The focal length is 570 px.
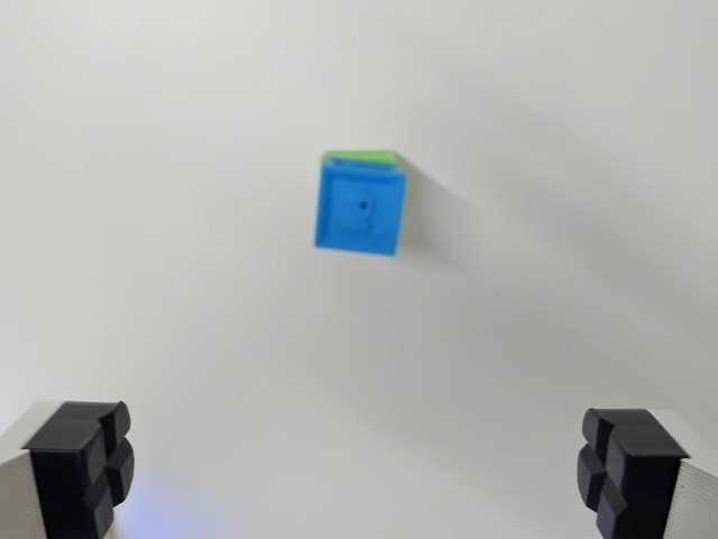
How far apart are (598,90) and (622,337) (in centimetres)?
20.9

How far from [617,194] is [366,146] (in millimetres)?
208

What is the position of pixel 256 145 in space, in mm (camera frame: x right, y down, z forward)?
(-88, -100, 450)

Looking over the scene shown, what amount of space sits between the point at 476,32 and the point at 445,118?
0.066m

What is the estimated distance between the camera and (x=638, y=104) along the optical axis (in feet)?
1.462

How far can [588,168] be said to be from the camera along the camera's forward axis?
1.504 feet

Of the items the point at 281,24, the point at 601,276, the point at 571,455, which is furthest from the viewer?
the point at 571,455

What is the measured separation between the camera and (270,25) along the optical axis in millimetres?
427

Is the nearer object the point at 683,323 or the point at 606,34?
the point at 606,34

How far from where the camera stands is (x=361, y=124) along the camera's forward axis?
1.466 ft

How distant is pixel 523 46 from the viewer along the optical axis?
43.3cm

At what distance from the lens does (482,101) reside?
44.4 centimetres

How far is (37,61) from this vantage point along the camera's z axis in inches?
16.99

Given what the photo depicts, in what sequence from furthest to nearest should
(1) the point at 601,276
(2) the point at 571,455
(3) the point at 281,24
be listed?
(2) the point at 571,455
(1) the point at 601,276
(3) the point at 281,24

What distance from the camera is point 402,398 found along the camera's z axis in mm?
511

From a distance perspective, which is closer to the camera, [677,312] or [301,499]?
[677,312]

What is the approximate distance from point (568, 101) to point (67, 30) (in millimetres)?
383

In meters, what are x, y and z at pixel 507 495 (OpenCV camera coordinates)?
(0.132, 0.212, 0.539)

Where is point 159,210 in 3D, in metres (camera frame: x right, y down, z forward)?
(-0.169, -0.049, 0.463)

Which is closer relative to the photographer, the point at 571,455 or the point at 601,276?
the point at 601,276

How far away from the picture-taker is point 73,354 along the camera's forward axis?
49.5 centimetres

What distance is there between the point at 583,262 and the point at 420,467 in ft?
0.779

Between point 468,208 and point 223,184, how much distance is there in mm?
199
